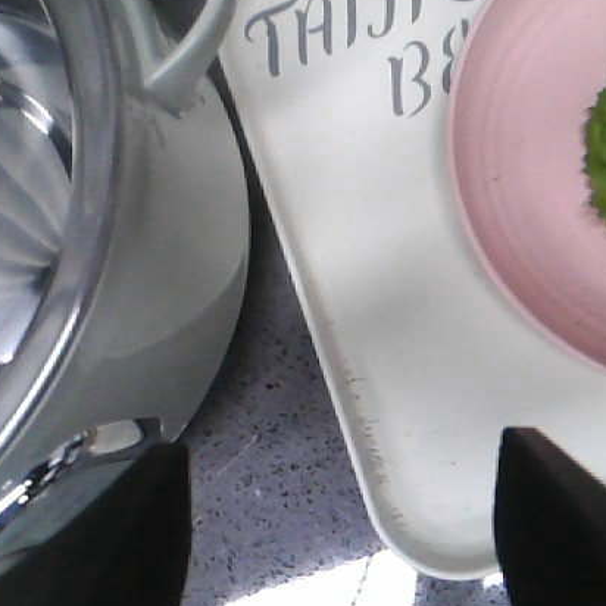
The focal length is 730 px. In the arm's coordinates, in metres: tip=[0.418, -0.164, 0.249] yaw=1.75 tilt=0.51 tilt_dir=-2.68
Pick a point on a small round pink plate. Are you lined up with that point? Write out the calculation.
Small round pink plate: pixel (550, 37)
Spot straight below the gripper: (394, 423)
Offset right in the picture ≈ 0.065 m
Offset up in the picture ≈ 0.160 m
Picture right, in the arm's axes = (cos(yaw), sin(yaw)) = (cos(1.75), sin(1.75)) = (-0.178, 0.984)
Picture up, in the arm's axes = (-sin(yaw), cos(yaw)) = (-0.984, -0.178)
Move = offset right × picture right + offset up × picture up = 0.065 × (-0.178, 0.984) + 0.160 × (-0.984, -0.178) = (-0.169, 0.035) m
Target = tip + move = (0.418, -0.164) + (-0.169, 0.035) = (0.249, -0.129) m
Length of the move = √((-0.169)² + 0.035²) = 0.173 m
Lined up (within 0.02 m)? 0.173 ≥ 0.02, so no
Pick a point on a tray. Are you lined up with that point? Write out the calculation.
Tray: pixel (337, 66)
Spot straight below the gripper: (394, 423)
Offset right in the picture ≈ -0.024 m
Offset up in the picture ≈ 0.152 m
Picture right, in the arm's axes = (cos(yaw), sin(yaw)) = (cos(1.75), sin(1.75)) = (-0.178, 0.984)
Picture up, in the arm's axes = (-sin(yaw), cos(yaw)) = (-0.984, -0.178)
Move = offset right × picture right + offset up × picture up = -0.024 × (-0.178, 0.984) + 0.152 × (-0.984, -0.178) = (-0.145, -0.051) m
Target = tip + move = (0.418, -0.164) + (-0.145, -0.051) = (0.273, -0.215) m
Length of the move = √((-0.145)² + (-0.051)²) = 0.154 m
Lined up (within 0.02 m)? 0.154 ≥ 0.02, so no
